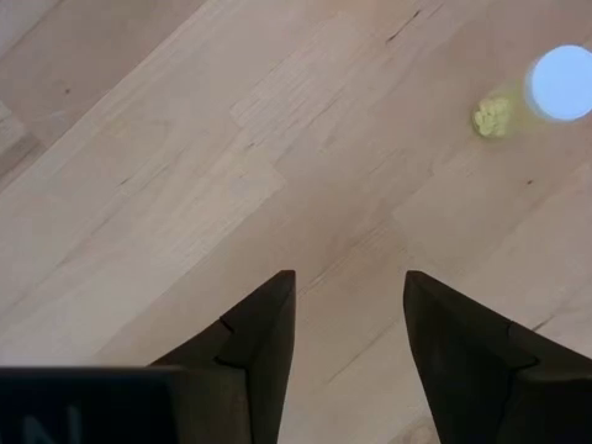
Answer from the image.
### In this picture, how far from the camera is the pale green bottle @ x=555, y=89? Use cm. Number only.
13.9

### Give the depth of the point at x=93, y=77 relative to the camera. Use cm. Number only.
20.6

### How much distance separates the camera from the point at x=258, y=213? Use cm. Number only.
20.8

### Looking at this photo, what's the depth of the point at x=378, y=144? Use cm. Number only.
20.4

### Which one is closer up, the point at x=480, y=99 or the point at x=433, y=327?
point at x=433, y=327

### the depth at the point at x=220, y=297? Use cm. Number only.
21.2

